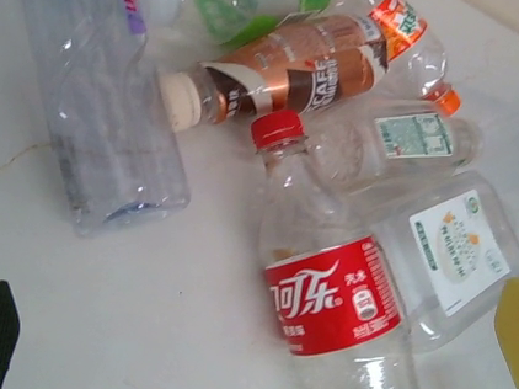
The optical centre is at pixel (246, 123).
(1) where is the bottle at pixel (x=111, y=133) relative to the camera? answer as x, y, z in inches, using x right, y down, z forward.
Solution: (-2.3, 0.2, 8.4)
